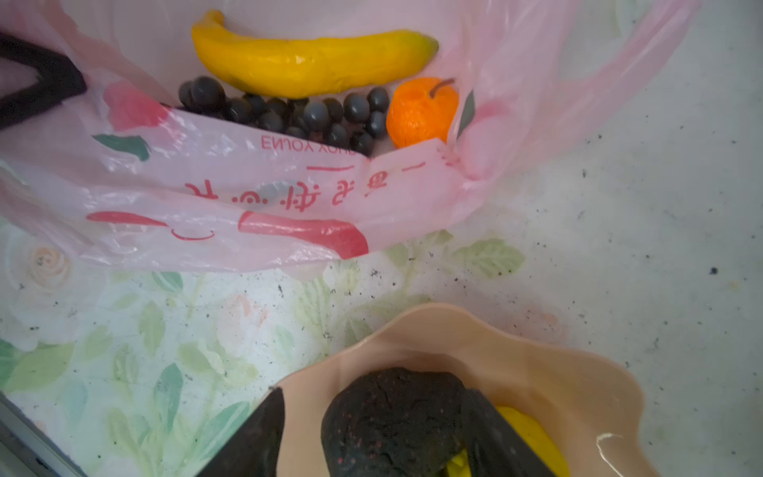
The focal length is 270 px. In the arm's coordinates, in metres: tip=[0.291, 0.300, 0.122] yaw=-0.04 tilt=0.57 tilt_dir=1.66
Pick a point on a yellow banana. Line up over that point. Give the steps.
Yellow banana: pixel (287, 68)
Where the gripper would land: (379, 356)
Gap right in the image ≈ -0.062 m
Gap up in the image ≈ 0.175 m
Image right, in the arm's axes = (cos(yaw), sin(yaw)) = (cos(-0.04), sin(-0.04)) = (0.999, -0.040)
Image up, in the arm's axes = (-sin(yaw), cos(yaw)) = (0.040, 0.999)
Move = gap right × image right + gap up × image up = -0.062 × (0.999, -0.040) + 0.175 × (0.040, 0.999) = (-0.055, 0.177) m
New position = tip + move = (0.291, 0.300) + (-0.055, 0.177) = (0.236, 0.477) m
Distance to move = √((-0.055)² + 0.177²) = 0.185 m
Lined up before the move (within 0.02 m)? 0.185 ≥ 0.02, so no
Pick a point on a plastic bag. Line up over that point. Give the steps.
Plastic bag: pixel (144, 184)
Where the gripper would land: (379, 356)
Gap right in the image ≈ -0.120 m
Gap up in the image ≈ 0.087 m
Image right, in the arm's axes = (cos(yaw), sin(yaw)) = (cos(-0.04), sin(-0.04)) = (0.999, -0.040)
Image up, in the arm's axes = (-sin(yaw), cos(yaw)) = (0.040, 0.999)
Move = gap right × image right + gap up × image up = -0.120 × (0.999, -0.040) + 0.087 × (0.040, 0.999) = (-0.116, 0.092) m
New position = tip + move = (0.291, 0.300) + (-0.116, 0.092) = (0.175, 0.392) m
Distance to move = √((-0.116)² + 0.092²) = 0.148 m
Lined up before the move (within 0.02 m)? 0.148 ≥ 0.02, so no
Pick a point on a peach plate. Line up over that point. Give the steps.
Peach plate: pixel (584, 398)
Where the gripper would land: (379, 356)
Gap right in the image ≈ 0.110 m
Gap up in the image ≈ -0.017 m
Image right, in the arm's axes = (cos(yaw), sin(yaw)) = (cos(-0.04), sin(-0.04)) = (0.999, -0.040)
Image up, in the arm's axes = (-sin(yaw), cos(yaw)) = (0.040, 0.999)
Move = gap right × image right + gap up × image up = 0.110 × (0.999, -0.040) + (-0.017) × (0.040, 0.999) = (0.109, -0.021) m
New position = tip + move = (0.291, 0.300) + (0.109, -0.021) = (0.400, 0.279) m
Distance to move = √(0.109² + (-0.021)²) = 0.111 m
Lined up before the move (within 0.02 m)? 0.111 ≥ 0.02, so no
